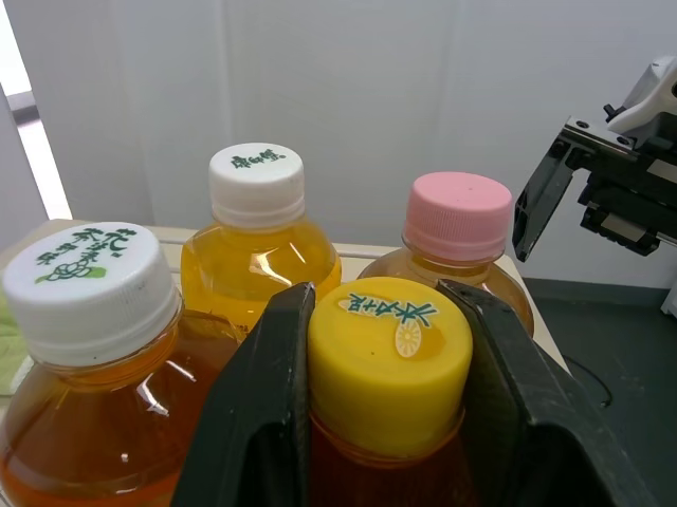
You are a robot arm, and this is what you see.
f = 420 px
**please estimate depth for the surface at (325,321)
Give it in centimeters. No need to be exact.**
8 cm

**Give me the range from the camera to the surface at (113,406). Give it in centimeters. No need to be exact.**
9 cm

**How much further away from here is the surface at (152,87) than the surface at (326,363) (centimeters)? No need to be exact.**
75 cm

